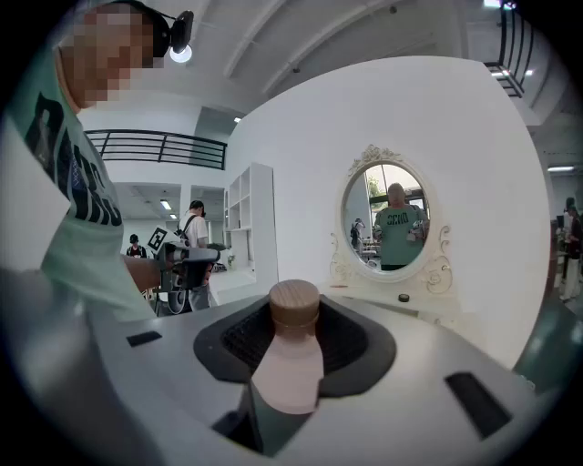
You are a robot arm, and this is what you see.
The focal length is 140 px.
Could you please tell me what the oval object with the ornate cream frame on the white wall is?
A mirror
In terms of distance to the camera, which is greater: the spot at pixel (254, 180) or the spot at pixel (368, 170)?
spot at pixel (254, 180)
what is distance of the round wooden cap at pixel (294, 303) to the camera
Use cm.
8.4
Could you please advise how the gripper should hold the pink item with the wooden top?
Grip its body gently and keep it upright.
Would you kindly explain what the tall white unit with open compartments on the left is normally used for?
It is normally used for storing or displaying items.
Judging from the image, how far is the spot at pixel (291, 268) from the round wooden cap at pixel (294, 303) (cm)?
117.4
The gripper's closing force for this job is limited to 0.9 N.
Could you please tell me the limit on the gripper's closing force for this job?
The gripper's closing force is limited to 0.9 N.
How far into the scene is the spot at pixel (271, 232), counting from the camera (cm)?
136.1
